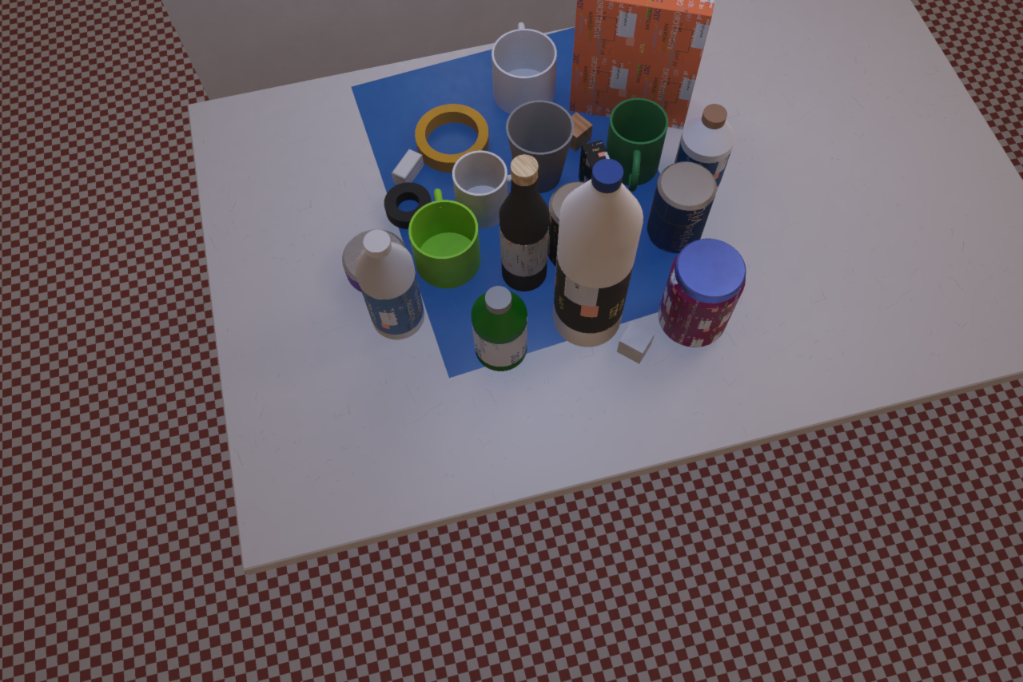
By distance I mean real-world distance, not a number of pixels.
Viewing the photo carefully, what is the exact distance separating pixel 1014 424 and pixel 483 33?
4.295 ft

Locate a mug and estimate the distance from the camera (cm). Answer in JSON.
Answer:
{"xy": [481, 180], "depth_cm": 119.6}

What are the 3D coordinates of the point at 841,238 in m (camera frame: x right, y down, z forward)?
(0.447, -0.139, 1.168)

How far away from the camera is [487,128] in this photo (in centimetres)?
122.6

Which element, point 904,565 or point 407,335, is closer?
point 407,335

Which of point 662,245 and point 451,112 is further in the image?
point 451,112

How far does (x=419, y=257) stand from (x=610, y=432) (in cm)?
32.5

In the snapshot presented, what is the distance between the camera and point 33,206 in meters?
2.015

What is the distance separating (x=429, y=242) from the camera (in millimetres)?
1169

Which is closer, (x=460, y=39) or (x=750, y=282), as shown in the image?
(x=750, y=282)

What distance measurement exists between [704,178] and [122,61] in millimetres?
1744

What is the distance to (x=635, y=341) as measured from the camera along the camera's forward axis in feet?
3.510

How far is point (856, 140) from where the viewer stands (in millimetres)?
1238

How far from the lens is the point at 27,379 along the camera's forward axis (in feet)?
5.990

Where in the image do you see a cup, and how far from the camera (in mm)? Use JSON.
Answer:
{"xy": [541, 136], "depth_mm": 1193}

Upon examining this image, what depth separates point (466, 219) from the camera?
112.8 cm

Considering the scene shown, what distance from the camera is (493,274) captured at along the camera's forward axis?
1151 mm

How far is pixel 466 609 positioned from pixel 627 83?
986mm

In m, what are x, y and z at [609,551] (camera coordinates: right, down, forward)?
(0.188, 0.403, 1.656)
